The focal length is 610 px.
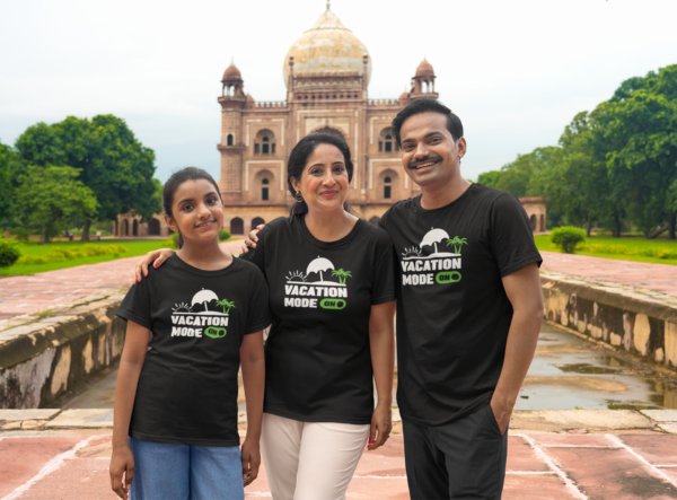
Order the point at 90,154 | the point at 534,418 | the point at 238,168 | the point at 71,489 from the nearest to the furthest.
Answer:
the point at 71,489, the point at 534,418, the point at 90,154, the point at 238,168

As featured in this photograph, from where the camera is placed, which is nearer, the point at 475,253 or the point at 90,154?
the point at 475,253

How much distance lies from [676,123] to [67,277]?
24104 mm

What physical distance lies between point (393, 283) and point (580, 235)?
58.6ft

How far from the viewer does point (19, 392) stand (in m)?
4.07

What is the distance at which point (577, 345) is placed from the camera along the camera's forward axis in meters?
6.82

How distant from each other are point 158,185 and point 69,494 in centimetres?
4023

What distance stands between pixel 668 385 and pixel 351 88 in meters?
38.7

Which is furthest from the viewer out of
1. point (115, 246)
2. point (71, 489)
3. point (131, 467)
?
point (115, 246)

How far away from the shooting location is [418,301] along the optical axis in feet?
6.12

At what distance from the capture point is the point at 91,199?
2739cm

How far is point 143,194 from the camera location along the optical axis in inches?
1374

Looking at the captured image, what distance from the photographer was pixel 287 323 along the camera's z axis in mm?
1920

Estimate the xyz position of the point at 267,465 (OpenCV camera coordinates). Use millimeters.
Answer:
(-227, 693, 1949)

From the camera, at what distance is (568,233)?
1809cm

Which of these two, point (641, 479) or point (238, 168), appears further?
point (238, 168)

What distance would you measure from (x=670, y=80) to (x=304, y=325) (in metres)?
30.1

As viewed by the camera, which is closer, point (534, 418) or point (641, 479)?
point (641, 479)

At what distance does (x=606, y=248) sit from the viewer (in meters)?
17.5

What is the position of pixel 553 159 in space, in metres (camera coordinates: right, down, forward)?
(13.08, -5.49, 36.91)

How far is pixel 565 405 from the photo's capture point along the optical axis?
4.64 metres

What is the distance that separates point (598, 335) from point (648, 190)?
23005 millimetres

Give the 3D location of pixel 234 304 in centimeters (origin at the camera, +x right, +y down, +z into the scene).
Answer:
(-31, 16, 182)
